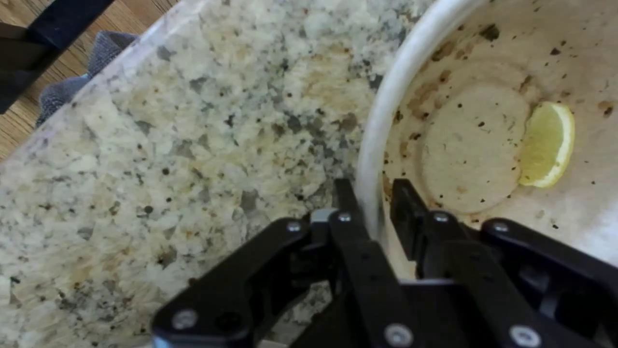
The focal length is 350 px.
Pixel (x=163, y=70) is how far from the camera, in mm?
roughly 168 millimeters
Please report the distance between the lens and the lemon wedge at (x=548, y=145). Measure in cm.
roughly 19.4 centimeters
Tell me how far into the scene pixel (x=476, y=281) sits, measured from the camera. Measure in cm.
roughly 8.8 centimeters
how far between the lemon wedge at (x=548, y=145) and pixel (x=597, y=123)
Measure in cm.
roughly 3.0 centimeters
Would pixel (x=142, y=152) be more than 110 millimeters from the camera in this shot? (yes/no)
yes
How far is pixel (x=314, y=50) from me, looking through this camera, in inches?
roughly 7.2 inches
